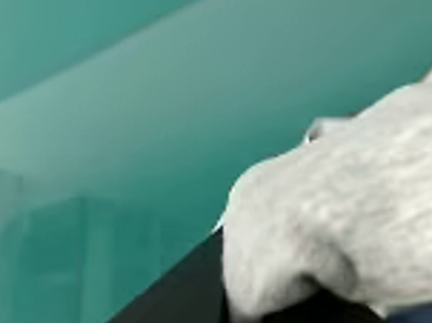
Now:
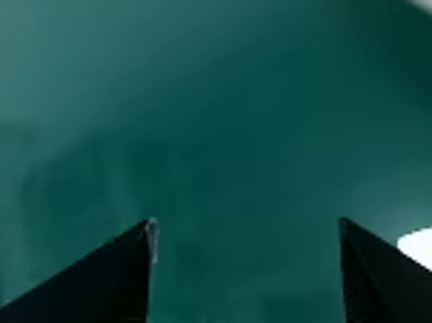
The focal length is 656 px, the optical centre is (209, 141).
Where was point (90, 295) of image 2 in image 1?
on the gripper
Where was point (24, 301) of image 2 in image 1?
on the gripper
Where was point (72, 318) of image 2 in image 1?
on the gripper
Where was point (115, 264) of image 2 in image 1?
on the gripper
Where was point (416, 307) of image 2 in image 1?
on the gripper
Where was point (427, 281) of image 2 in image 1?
on the gripper
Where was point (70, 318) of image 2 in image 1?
on the gripper
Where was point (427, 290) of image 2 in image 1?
on the gripper
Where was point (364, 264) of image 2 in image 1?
on the gripper
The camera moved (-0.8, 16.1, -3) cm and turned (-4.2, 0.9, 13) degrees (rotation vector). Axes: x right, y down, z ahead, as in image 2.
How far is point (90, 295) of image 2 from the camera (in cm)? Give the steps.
Same point in image 1: it moves with the camera, so can't triangulate
Depth ≈ 12.1 cm
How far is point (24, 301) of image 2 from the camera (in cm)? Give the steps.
Same point in image 1: it moves with the camera, so can't triangulate
Depth ≈ 11.7 cm
